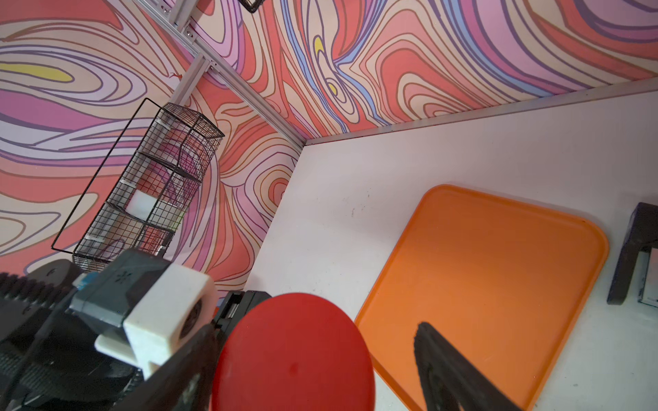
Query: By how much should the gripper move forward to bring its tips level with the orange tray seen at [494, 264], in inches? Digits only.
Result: 7.7
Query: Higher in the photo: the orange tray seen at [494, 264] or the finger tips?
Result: the orange tray seen at [494, 264]
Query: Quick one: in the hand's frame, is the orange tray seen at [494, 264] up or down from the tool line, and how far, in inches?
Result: 5.0 down
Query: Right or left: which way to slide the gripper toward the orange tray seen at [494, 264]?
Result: right
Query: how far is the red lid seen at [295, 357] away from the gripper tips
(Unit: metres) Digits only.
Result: 0.019
